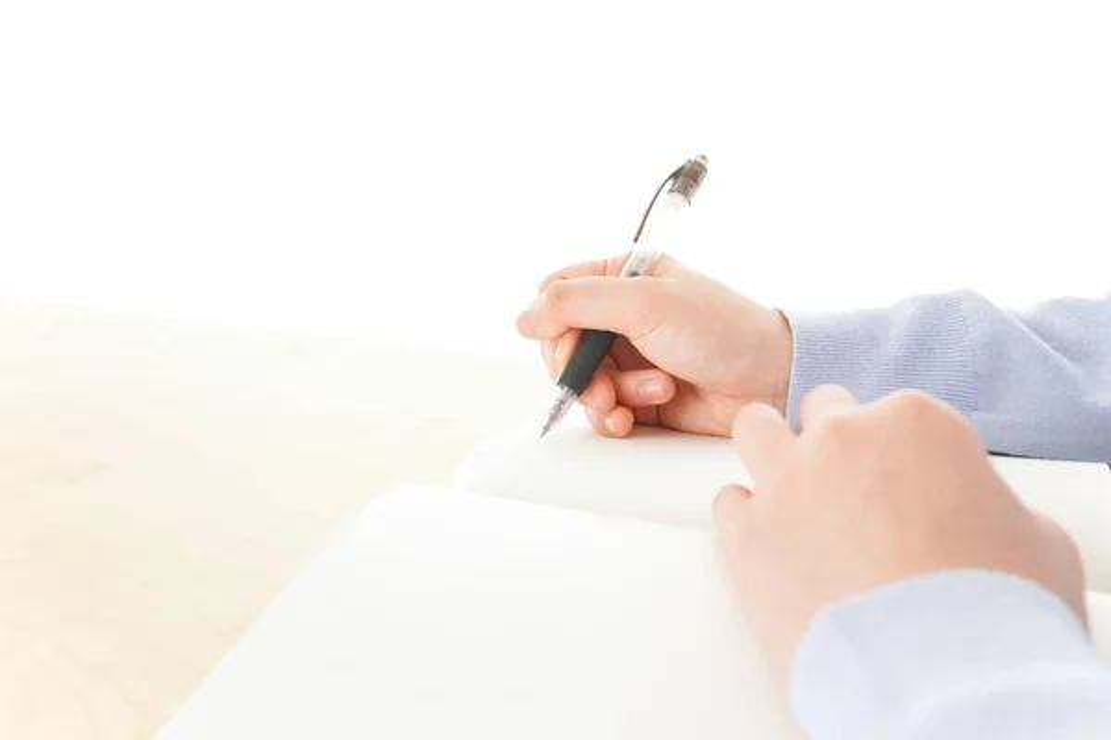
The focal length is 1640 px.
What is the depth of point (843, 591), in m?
0.427
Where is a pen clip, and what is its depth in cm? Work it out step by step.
Pixel: (686, 189)
Endpoints: (634, 243), (704, 158)
Size in the image = sqrt((704 - 634)^2 + (243 - 158)^2) = 110 px
Physical size ≈ 4.4 cm
Distance = focal length * physical size / size in the image = 1640 * 4.4 / 110 = 65.6 cm
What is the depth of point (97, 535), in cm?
54.9
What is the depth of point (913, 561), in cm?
42.2
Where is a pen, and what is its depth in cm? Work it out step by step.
Pixel: (634, 267)
Endpoints: (545, 433), (700, 156)
Size in the image = sqrt((700 - 545)^2 + (433 - 156)^2) = 317 px
Physical size ≈ 12.0 cm
Distance = focal length * physical size / size in the image = 1640 * 12.0 / 317 = 62.1 cm
